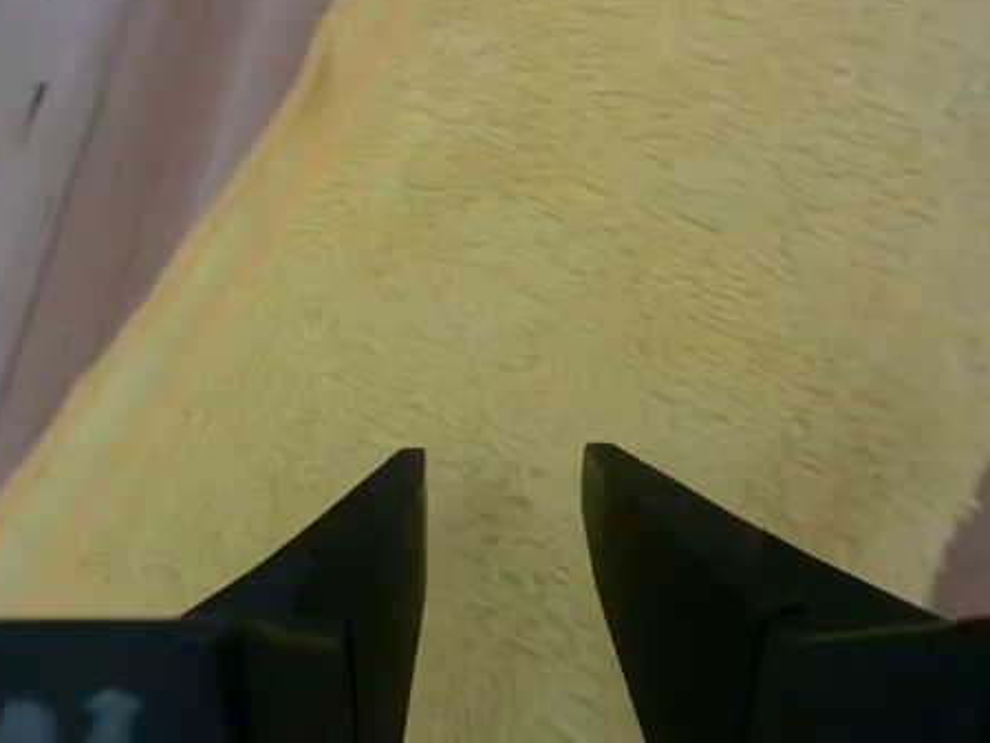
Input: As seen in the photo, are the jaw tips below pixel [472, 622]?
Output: No.
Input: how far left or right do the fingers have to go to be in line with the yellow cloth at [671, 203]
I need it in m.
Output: Right 0.039m.
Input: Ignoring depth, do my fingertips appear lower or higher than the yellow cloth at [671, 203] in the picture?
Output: Lower.
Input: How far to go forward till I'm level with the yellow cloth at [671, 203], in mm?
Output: 54mm.
